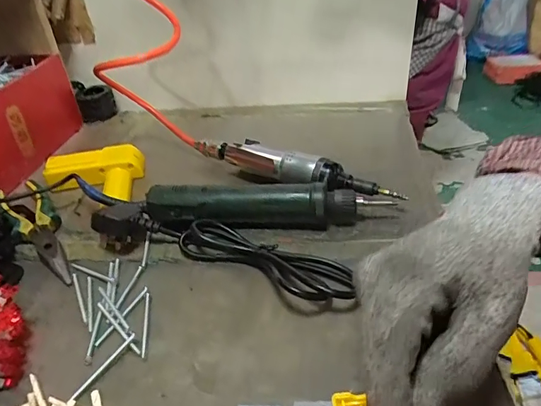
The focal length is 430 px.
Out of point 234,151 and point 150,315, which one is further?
point 234,151

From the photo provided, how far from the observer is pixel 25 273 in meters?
0.404

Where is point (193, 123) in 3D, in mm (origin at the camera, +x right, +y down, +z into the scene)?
(-130, -134, 721)

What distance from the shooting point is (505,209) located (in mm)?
234

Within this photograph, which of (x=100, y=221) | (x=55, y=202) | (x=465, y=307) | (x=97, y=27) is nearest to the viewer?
(x=465, y=307)

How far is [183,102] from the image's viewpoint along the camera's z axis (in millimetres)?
744

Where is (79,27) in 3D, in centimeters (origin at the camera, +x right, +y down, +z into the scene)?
(-30.3, -27.8, 68.0)

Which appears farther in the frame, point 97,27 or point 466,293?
point 97,27

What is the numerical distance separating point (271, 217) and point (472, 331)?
0.842 ft

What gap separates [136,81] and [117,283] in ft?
1.488

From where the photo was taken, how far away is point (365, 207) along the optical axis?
42.9cm

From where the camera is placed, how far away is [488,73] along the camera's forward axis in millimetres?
2245

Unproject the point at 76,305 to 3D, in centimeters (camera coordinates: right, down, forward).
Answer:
(-16.5, 8.7, 36.4)

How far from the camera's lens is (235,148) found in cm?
51.9

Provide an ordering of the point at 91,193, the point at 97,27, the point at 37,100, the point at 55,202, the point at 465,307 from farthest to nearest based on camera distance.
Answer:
the point at 97,27
the point at 37,100
the point at 55,202
the point at 91,193
the point at 465,307

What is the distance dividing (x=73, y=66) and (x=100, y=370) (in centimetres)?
58.5

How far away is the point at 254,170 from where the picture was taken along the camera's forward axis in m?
0.506

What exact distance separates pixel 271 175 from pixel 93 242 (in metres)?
0.204

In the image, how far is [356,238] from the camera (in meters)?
0.412

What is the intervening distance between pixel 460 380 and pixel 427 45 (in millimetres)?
1098

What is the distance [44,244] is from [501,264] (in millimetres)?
396

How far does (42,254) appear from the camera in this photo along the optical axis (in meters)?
0.415

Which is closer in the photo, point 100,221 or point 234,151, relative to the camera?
point 100,221
